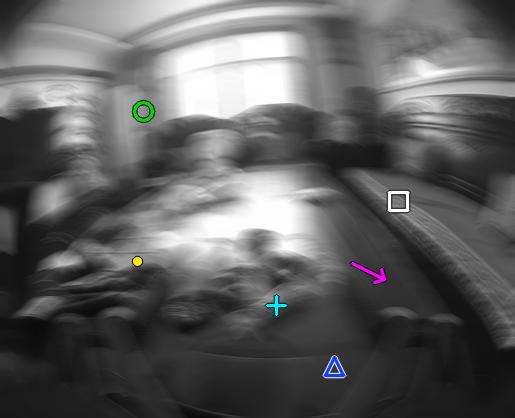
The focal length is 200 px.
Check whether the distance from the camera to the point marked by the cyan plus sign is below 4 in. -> no
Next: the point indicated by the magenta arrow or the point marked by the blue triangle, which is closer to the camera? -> the point marked by the blue triangle
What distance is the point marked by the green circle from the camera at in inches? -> 84.1 in
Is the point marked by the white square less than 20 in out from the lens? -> no
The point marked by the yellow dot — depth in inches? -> 16.4 in
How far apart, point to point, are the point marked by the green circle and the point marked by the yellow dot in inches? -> 104.2 in
